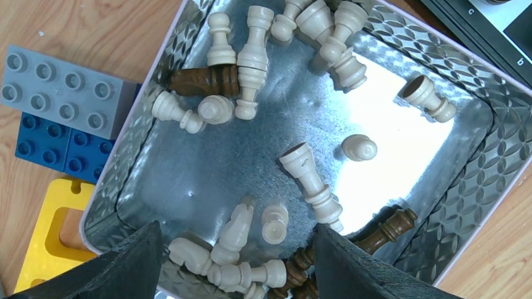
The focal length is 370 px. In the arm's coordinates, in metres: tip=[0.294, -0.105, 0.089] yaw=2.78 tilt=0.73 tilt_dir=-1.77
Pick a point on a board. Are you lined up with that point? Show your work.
Board: pixel (505, 30)
Going straight down, the gripper lands at: (255, 196)
Offset right in the picture ≈ 0.123 m
Offset up in the picture ≈ 0.091 m
Picture right, in the arm's axes = (cos(yaw), sin(yaw)) = (cos(2.78), sin(2.78)) = (-0.935, 0.354)
Picture up, in the arm's axes = (-sin(yaw), cos(yaw)) = (-0.354, -0.935)
Move = offset right × picture right + offset up × picture up = 0.123 × (-0.935, 0.354) + 0.091 × (-0.354, -0.935) = (-0.147, -0.042) m
Target = tip + move = (0.294, -0.105) + (-0.147, -0.042) = (0.147, -0.147) m
Length of the move = √((-0.147)² + (-0.042)²) = 0.153 m
Lined up (within 0.02 m)? 0.153 ≥ 0.02, so no
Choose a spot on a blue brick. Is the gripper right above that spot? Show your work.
Blue brick: pixel (44, 135)
Going straight down, the gripper lands at: (255, 196)
Offset right in the picture ≈ -0.123 m
Offset up in the picture ≈ 0.036 m
Picture right, in the arm's axes = (cos(yaw), sin(yaw)) = (cos(2.78), sin(2.78)) = (-0.935, 0.354)
Picture up, in the arm's axes = (-sin(yaw), cos(yaw)) = (-0.354, -0.935)
Move = offset right × picture right + offset up × picture up = -0.123 × (-0.935, 0.354) + 0.036 × (-0.354, -0.935) = (0.102, -0.077) m
Target = tip + move = (0.294, -0.105) + (0.102, -0.077) = (0.396, -0.182) m
Length of the move = √(0.102² + (-0.077)²) = 0.128 m
Lined up (within 0.02 m)? 0.128 ≥ 0.02, so no
